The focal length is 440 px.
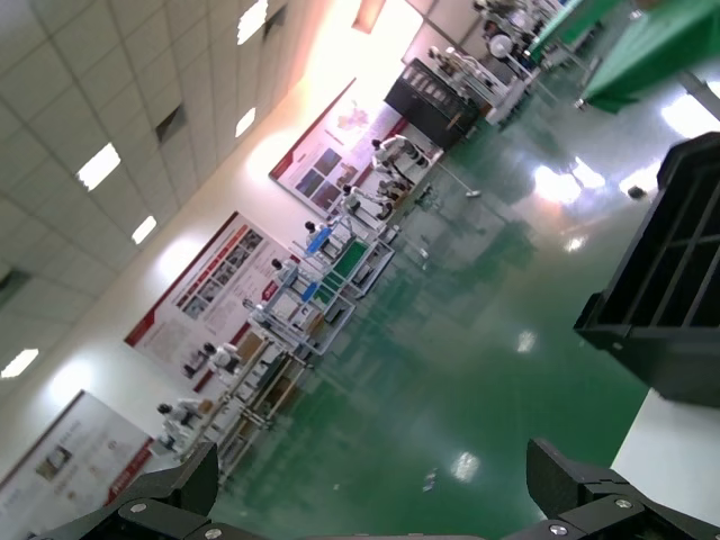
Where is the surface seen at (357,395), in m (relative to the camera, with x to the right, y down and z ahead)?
(0.002, 1.230, 4.260)

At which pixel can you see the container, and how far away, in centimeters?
(663, 294), 54.0 centimeters

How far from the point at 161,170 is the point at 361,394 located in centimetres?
396.7

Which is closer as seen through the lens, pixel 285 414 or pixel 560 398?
pixel 560 398

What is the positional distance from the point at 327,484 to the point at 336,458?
0.246 m

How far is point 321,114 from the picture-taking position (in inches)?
309.61

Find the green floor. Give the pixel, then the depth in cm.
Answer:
[450, 383], 296.0 cm

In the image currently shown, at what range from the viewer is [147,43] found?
404.6 cm

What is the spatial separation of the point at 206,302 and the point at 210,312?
17.8 centimetres

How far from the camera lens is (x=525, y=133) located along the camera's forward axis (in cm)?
516.9

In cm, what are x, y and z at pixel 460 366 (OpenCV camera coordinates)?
(69.9, 66.3, 297.9)

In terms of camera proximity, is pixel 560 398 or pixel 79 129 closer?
pixel 560 398

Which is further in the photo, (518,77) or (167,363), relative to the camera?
(167,363)

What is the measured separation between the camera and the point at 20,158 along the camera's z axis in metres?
3.591

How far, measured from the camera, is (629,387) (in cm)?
172.2

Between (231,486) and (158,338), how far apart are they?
248.7 centimetres

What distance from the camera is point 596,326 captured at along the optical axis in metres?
0.522

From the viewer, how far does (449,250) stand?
4.827 m

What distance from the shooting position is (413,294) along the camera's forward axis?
489.6cm
